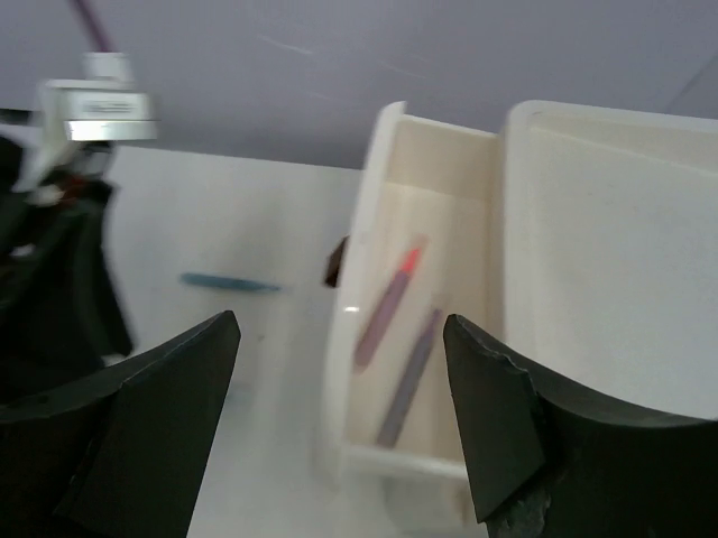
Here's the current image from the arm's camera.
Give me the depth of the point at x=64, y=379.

21.5 centimetres from the camera.

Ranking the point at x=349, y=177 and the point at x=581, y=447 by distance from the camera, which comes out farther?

The point at x=349, y=177.

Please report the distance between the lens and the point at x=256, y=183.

About 57.8 centimetres from the camera.

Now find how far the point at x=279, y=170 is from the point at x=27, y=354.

Just about 43.3 centimetres.

